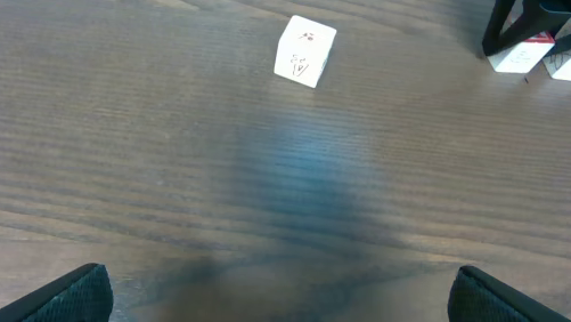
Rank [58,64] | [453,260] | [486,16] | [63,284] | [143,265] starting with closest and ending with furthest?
[63,284]
[143,265]
[453,260]
[58,64]
[486,16]

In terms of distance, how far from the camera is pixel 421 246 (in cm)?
20.6

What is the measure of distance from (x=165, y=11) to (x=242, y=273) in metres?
0.197

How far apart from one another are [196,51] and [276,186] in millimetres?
113

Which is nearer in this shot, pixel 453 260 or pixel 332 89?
pixel 453 260

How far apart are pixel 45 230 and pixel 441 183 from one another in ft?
0.726

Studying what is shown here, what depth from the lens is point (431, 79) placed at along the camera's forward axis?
0.894 ft

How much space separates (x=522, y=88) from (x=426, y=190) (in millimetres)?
132

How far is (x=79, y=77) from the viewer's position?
22.8 cm

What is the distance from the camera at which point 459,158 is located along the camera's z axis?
24.0 cm

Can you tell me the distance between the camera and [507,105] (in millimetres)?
270

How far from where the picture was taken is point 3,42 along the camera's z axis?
233mm

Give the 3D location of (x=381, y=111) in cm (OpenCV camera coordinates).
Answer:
(6.4, -3.3, 25.0)

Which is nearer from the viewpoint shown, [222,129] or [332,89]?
[222,129]

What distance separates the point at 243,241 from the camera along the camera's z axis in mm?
193

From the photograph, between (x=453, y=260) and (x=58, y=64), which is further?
(x=58, y=64)

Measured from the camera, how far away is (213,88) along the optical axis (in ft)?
0.785

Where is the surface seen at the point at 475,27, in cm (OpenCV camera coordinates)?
(16.0, -11.2, 31.1)

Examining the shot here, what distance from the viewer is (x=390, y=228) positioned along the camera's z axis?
0.209 metres

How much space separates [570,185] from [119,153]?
0.925 feet

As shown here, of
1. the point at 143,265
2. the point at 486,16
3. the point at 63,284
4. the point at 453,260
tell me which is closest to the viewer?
the point at 63,284

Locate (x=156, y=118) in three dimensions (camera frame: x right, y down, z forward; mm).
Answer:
(-78, -26, 222)

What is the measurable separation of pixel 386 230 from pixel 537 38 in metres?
0.186
